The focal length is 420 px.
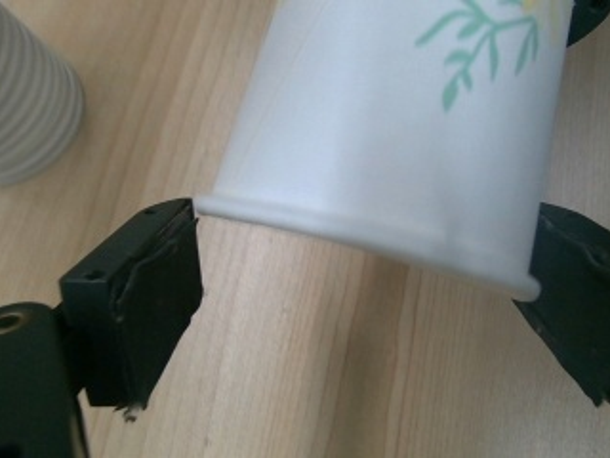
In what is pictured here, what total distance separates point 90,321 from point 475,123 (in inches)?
2.84

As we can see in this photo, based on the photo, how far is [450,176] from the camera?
67 mm

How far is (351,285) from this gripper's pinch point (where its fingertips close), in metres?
0.06

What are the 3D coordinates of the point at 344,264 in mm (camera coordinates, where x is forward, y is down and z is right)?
(166, 14, 16)

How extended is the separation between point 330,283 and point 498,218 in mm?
101

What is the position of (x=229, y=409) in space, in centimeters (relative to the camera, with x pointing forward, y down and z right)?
(15.8, 6.8, -2.8)

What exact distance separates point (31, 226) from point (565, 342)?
8.25 inches

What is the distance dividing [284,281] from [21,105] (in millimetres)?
128

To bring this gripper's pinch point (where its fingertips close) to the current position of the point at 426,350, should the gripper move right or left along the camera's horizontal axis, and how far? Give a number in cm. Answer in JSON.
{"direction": "right", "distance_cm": 2.9}

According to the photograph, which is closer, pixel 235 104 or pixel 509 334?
pixel 509 334

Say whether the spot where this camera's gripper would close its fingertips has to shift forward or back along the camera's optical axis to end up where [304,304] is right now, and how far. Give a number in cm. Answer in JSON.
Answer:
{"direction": "forward", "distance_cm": 5.3}

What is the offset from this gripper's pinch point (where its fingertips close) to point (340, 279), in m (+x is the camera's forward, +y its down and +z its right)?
(0.053, 0.018, -0.002)

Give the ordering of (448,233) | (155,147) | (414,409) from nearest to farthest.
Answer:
1. (448,233)
2. (414,409)
3. (155,147)

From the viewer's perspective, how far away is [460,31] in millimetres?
67

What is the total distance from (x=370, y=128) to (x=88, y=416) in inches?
6.43

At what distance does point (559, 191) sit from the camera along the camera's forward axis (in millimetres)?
160

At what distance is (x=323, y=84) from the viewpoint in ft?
0.23

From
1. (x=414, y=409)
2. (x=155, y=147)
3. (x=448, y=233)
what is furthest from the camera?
(x=155, y=147)

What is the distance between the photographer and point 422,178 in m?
0.07

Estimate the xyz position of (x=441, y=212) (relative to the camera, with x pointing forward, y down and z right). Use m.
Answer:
(0.066, -0.003, 0.022)

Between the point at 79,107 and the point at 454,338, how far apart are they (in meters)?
0.20

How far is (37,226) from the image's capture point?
0.19 metres

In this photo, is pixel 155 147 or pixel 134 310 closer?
pixel 134 310

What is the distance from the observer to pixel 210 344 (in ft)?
0.54

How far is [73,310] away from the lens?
70 millimetres

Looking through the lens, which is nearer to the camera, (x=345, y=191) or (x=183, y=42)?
(x=345, y=191)

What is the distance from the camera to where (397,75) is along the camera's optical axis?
2.65 inches
